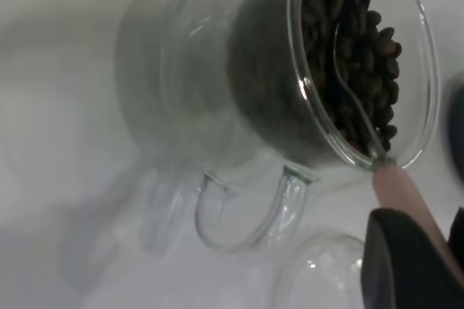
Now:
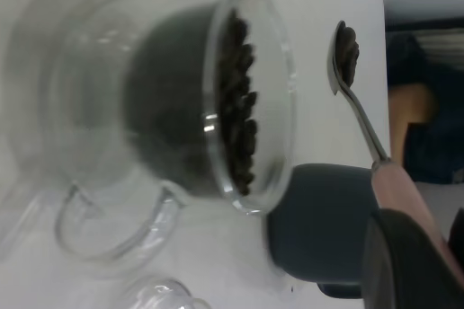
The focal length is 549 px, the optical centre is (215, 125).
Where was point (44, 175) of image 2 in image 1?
[180, 168]
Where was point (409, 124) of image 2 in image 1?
out of view
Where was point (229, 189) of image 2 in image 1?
[351, 160]
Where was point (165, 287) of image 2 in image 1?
[335, 244]
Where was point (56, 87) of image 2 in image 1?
[170, 83]
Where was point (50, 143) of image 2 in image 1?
[178, 137]
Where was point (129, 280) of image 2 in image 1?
[293, 245]
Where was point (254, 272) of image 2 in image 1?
[440, 205]
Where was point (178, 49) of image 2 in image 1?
[263, 24]
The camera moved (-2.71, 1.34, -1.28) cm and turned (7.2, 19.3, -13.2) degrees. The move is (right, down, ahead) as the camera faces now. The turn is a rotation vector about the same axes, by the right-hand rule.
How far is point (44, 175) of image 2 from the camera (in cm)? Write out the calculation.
Same point in image 1: (180, 168)
Lens distortion: small
With the camera's turn undone = (180, 168) rotated by (-7.2, -19.3, 13.2) degrees = (-37, 212)
Shift in x = -37 - 44 = -81 px
Pixels from centre = -37 - 215 = -252 px
Depth = (focal length * move right - pixels from centre * move ahead) / shift = (549 * (-2.71) - (-252) * (-1.28)) / (-81) = (-1487.79 - 322.56) / (-81) = -1810.35 / (-81) = 22.3 cm
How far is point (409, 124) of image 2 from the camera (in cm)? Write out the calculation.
Same point in image 1: out of view, so can't triangulate
Estimated depth: about 120.4 cm
